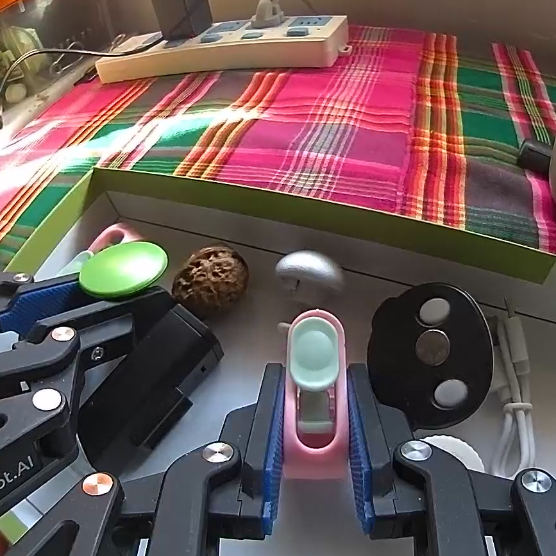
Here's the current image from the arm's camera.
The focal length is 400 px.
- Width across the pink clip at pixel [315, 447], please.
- 1.7cm wide.
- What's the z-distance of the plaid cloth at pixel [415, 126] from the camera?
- 22.2cm, roughly.
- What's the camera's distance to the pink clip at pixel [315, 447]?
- Around 10.1cm.
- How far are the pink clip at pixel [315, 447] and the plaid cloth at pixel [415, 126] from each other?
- approx 19.4cm
